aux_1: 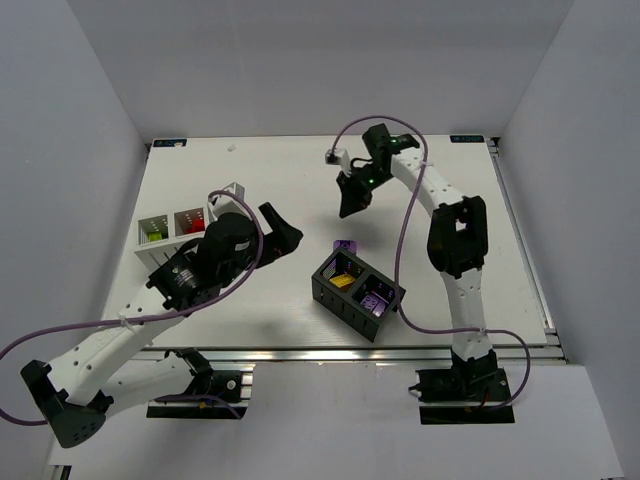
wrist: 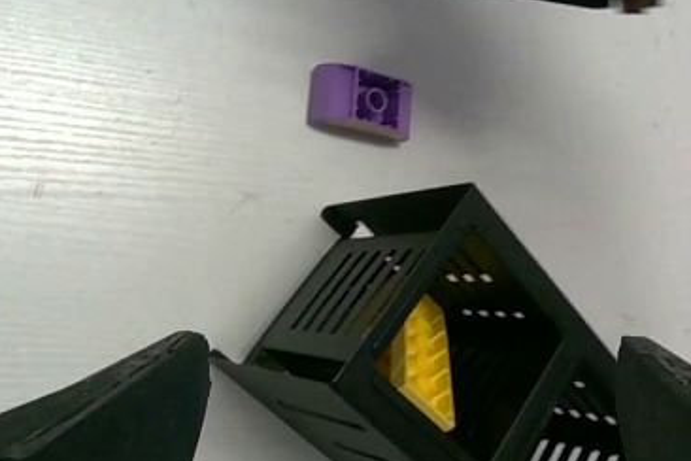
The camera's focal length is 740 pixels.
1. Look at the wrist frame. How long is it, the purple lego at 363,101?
2.3 in.
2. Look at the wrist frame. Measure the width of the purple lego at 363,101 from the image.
1.4 in.
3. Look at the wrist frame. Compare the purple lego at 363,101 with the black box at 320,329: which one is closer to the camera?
The black box.
